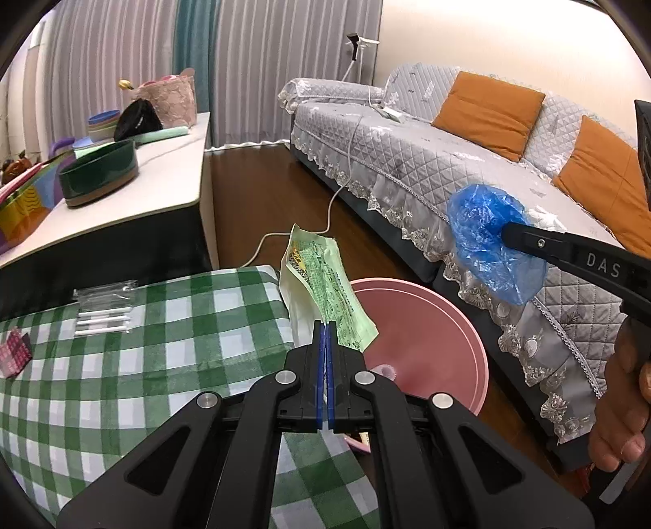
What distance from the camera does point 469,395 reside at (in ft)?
0.814

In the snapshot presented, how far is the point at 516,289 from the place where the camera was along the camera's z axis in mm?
128

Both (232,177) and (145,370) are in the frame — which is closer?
(145,370)

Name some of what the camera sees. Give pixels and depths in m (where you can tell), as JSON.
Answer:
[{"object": "light green printed packet", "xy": [326, 281], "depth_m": 0.155}, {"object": "white cable", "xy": [338, 191]}, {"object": "pink bin", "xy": [431, 338], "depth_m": 0.360}, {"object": "grey sofa", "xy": [407, 163], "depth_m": 0.627}, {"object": "dark green bowl", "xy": [100, 179]}, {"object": "checked cloth", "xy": [122, 387]}]

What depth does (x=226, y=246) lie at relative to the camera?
824 millimetres

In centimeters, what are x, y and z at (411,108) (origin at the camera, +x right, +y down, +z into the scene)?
(54.0, -98.2, 128.3)

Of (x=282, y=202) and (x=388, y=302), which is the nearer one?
(x=388, y=302)

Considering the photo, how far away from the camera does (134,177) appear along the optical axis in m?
0.285

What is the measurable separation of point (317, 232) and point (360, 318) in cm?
80.1

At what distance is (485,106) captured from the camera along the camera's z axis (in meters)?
0.773

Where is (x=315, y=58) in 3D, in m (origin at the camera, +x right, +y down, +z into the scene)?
(-0.090, -1.737, 1.571)

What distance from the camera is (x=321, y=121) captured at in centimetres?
103.9

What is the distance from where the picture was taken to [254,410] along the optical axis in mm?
60

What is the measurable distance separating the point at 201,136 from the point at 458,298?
2.533 feet

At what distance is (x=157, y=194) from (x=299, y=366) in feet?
0.889

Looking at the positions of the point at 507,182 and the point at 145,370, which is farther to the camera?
the point at 507,182

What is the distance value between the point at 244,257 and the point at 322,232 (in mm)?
307

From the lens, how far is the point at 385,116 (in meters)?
1.029
